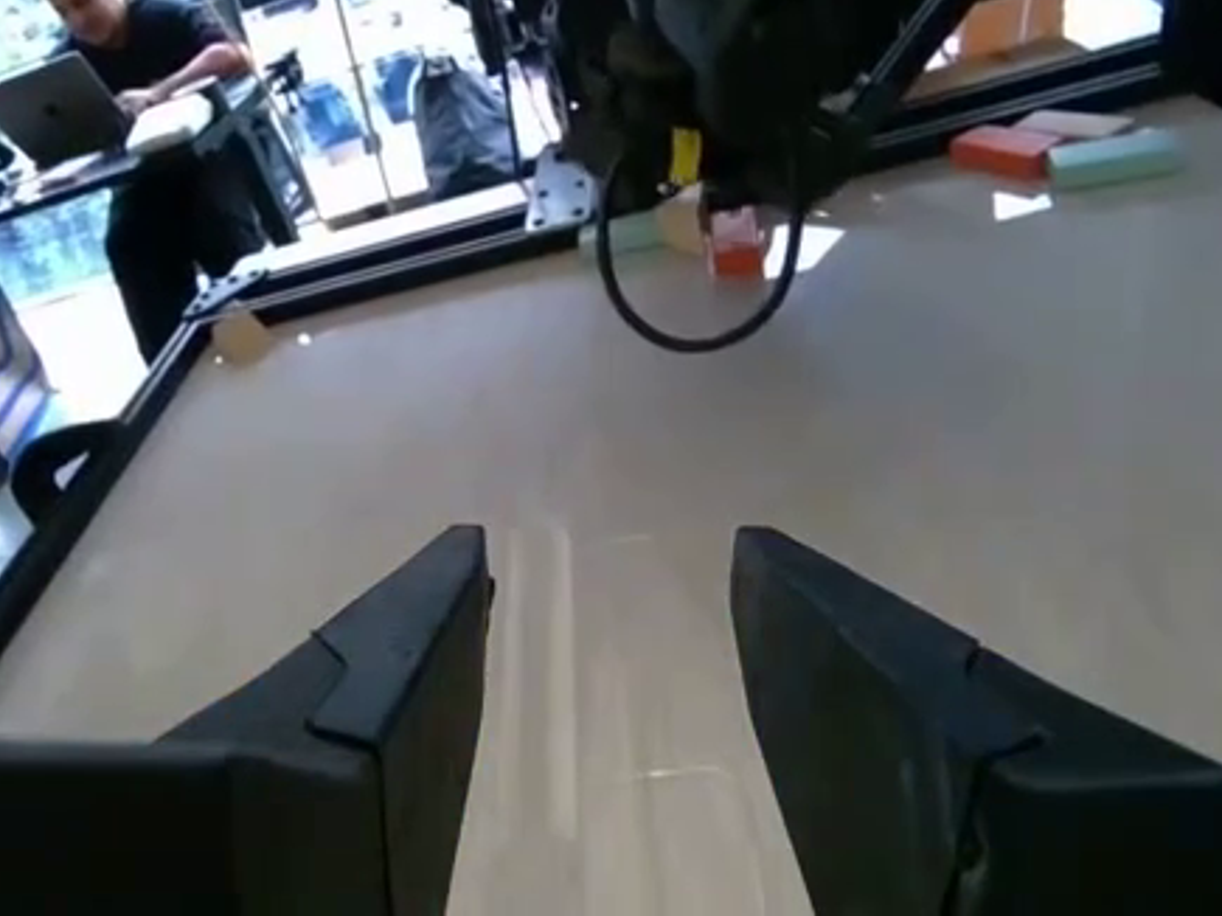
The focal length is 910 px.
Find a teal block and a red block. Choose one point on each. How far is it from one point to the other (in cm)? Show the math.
Teal block: at (1141, 155), depth ≈ 51.3 cm
Red block: at (1004, 153), depth ≈ 55.7 cm
Difference in the image plane ≈ 5.7 cm
Depth difference = 55.7 − 51.3 = 4.4 cm
Total distance = √(difference in the image plane² + depth difference²) = √(5.7² + 4.4²) = 7.2 cm
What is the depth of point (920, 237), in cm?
53.8
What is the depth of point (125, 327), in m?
3.31
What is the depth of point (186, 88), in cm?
218.3
